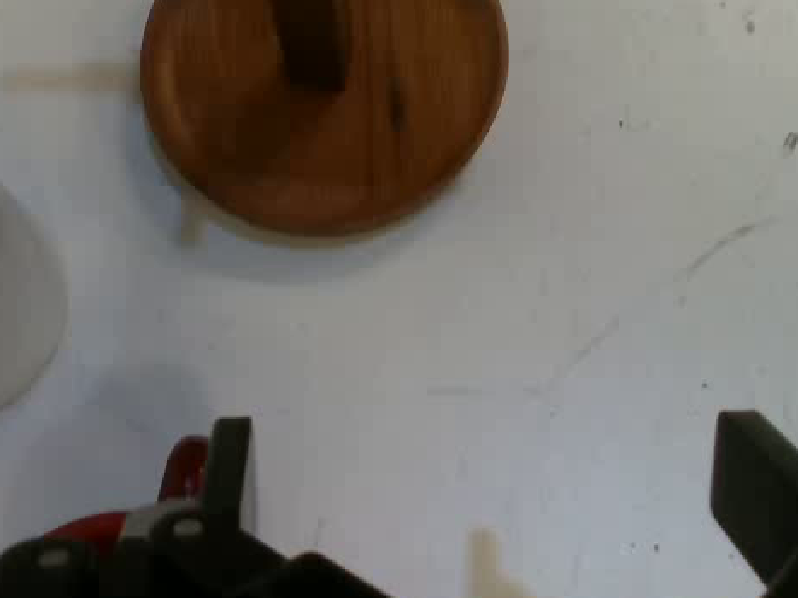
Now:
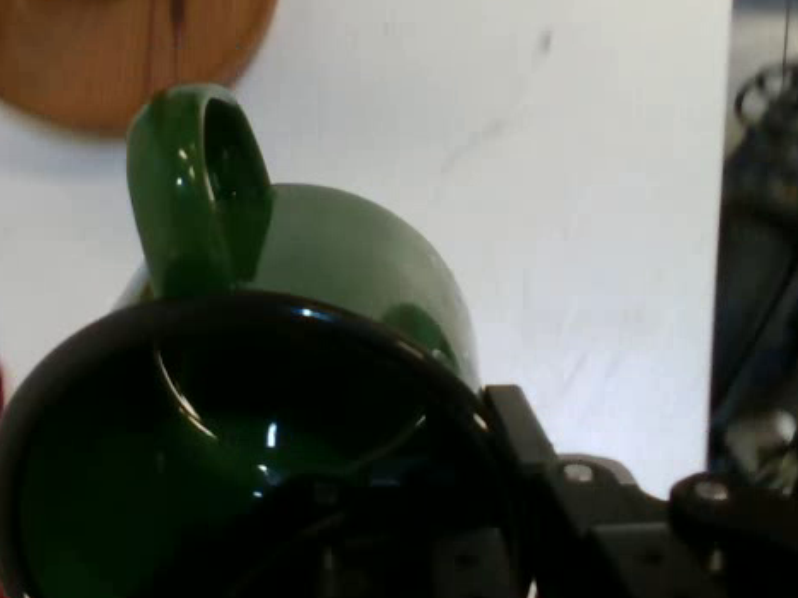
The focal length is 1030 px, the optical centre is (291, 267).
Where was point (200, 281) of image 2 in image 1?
moved
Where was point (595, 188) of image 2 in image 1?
out of view
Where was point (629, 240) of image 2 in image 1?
out of view
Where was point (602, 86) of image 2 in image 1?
out of view
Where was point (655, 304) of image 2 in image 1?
out of view
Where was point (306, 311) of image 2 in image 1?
out of view
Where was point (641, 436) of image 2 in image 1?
out of view
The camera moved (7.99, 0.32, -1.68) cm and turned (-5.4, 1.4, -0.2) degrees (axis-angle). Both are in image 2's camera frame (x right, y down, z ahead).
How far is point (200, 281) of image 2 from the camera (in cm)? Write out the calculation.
In image 1: it moved, so can't triangulate
Depth: about 14.7 cm
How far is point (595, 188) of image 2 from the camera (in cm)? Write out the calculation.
In image 1: out of view, so can't triangulate
Depth: about 39.7 cm
